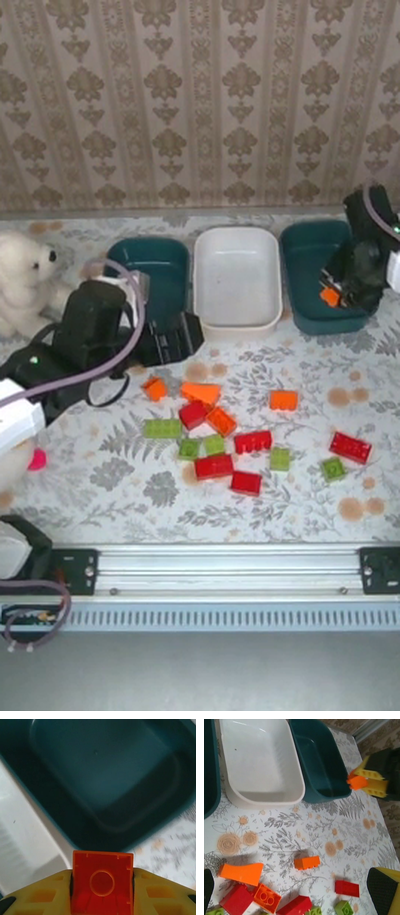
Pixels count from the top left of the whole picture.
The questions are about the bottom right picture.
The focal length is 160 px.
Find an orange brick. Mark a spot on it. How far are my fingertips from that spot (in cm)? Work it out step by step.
Where the fingertips would meet: pixel (289, 875), depth: about 9.4 cm
Orange brick: pixel (307, 862), depth: about 32.9 cm
Forward = object depth - fingertip depth = 32.9 - 9.4 = 23.5 cm
Right of the fingertips: about 4.1 cm
Down from the fingertips: about 5.9 cm
Distance = sqrt(forward^2 + right^2 + down^2) = sqrt(23.5^2 + 4.1^2 + 5.9^2) = 24.6 cm
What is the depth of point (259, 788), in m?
0.36
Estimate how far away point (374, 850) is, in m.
0.53
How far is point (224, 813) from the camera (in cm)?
30.1
